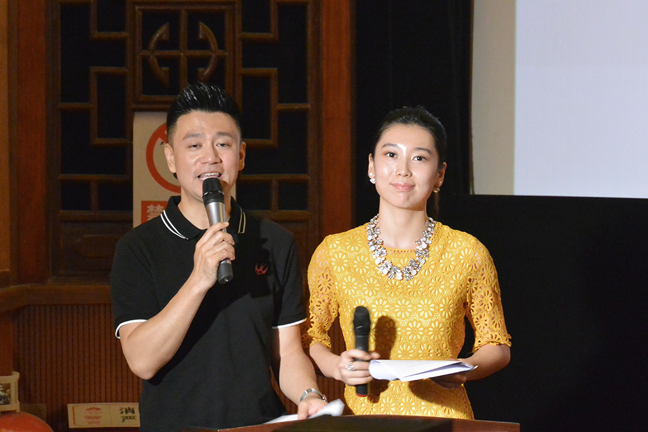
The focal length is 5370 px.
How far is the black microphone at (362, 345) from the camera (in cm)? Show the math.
Edges: (361, 305), (361, 396)
Actual size across the line of sight: about 19.7 cm
Size in pixels = 396 - 305 = 91 px
Depth = focal length * actual size / size in pixels = 5370 * 19.7 / 91 = 1162.5 cm
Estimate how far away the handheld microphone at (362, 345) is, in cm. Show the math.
Edges: (362, 306), (362, 396)
Actual size across the line of sight: about 19.7 cm
Size in pixels = 396 - 306 = 90 px
Depth = focal length * actual size / size in pixels = 5370 * 19.7 / 90 = 1175.4 cm
